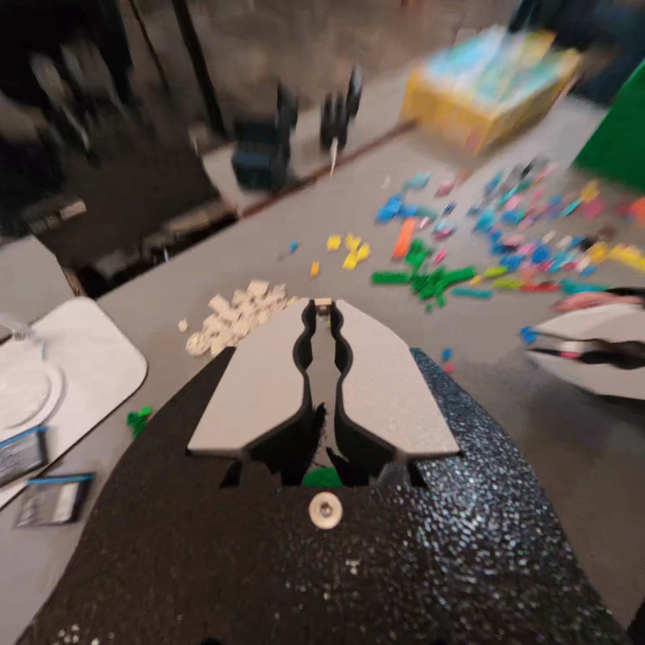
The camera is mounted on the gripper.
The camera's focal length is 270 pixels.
**Is the camera closer to the small tan plastic brick located at <322, 302> than to the yellow box located at <488, 90>?**
yes

**distance from the small tan plastic brick located at <322, 302> to the shiny metal screw located at <325, 509>?**
around 9.5cm

**Compared with the surface at <640, 626>, is the shiny metal screw located at <325, 509> closer to the camera?**
yes

**Camera distance of the surface at <333, 103>?**
around 48.4cm

**What distance separates the surface at <599, 57> from the camera?**
around 64.1cm

**Order the surface at <324, 281> and the surface at <335, 180> by distance to the camera: which is closest?**
the surface at <324, 281>

